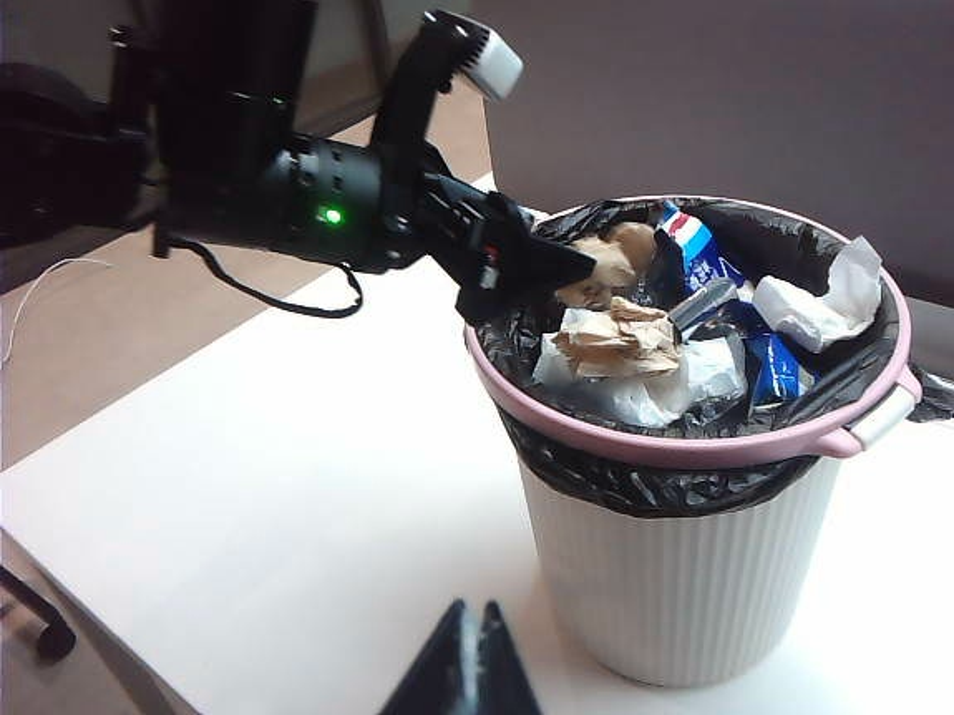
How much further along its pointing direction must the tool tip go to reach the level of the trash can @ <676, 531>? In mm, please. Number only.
218
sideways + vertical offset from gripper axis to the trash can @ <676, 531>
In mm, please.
right by 75; down by 223
